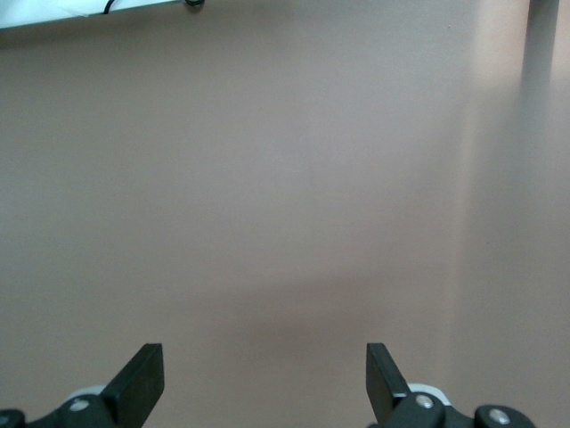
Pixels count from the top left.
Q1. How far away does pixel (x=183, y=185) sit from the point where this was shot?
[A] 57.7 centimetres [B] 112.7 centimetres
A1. A

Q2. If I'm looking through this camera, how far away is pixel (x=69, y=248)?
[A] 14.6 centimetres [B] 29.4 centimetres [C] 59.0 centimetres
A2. C

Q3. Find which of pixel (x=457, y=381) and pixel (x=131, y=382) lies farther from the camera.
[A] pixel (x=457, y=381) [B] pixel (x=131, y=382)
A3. A

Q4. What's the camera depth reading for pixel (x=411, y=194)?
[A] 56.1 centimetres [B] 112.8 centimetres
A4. A

